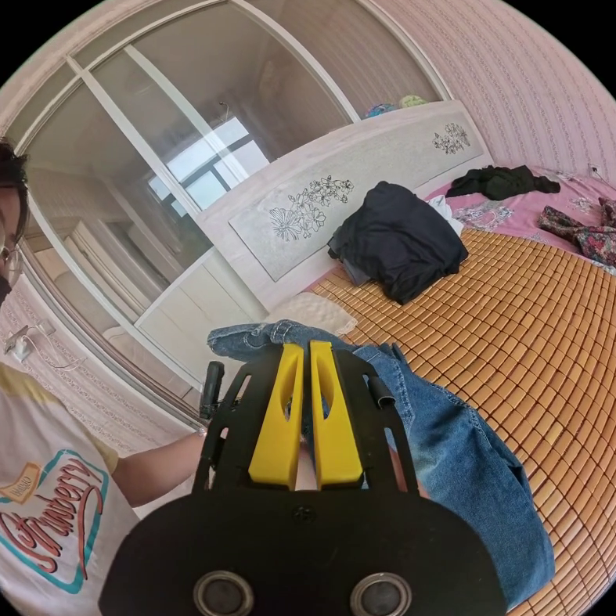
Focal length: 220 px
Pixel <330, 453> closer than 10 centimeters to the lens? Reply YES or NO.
YES.
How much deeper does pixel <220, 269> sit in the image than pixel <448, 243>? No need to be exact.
~40 centimeters.
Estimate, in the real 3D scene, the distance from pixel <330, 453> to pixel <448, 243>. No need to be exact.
~78 centimeters.
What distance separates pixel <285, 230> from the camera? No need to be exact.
~95 centimeters.
